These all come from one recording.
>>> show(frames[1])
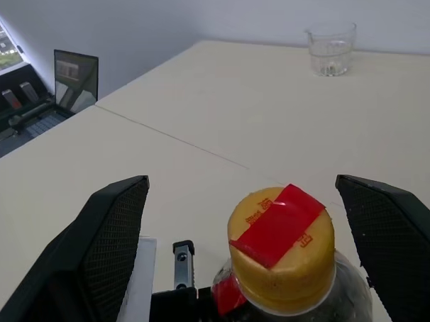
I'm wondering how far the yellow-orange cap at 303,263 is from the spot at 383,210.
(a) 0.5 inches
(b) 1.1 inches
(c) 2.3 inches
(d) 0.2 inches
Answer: b
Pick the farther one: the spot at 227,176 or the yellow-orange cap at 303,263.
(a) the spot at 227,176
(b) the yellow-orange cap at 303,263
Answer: a
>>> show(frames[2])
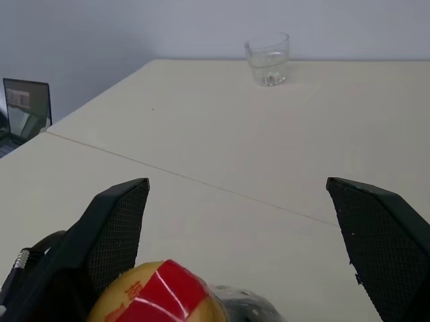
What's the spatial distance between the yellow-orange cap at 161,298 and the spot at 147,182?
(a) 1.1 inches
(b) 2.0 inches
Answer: b
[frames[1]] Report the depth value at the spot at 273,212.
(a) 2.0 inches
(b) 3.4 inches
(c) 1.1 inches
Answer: b
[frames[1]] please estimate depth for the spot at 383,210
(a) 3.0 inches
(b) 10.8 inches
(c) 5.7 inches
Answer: a
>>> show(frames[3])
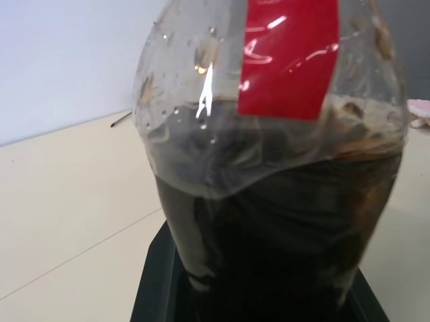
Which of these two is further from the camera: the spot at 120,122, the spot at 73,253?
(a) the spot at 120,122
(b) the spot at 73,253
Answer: a
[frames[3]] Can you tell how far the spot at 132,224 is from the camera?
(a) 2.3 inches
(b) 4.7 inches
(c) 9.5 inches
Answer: c
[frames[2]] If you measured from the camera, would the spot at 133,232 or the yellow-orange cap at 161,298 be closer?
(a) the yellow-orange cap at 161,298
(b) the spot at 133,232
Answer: a
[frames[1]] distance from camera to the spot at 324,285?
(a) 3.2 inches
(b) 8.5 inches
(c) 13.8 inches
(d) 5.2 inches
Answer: a
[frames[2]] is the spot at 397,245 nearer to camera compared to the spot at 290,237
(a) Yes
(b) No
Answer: a
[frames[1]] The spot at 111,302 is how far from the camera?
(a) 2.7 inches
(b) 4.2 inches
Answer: a
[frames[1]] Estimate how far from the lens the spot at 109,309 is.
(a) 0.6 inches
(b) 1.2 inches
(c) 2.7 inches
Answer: c
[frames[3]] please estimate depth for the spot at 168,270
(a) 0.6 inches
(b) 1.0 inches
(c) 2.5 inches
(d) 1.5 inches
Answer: c
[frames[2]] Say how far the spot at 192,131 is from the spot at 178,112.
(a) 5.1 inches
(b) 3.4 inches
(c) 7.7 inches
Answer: b
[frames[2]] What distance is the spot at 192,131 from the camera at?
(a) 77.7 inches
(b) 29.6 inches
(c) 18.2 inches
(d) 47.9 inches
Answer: c
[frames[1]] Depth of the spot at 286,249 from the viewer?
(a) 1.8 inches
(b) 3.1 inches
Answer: b
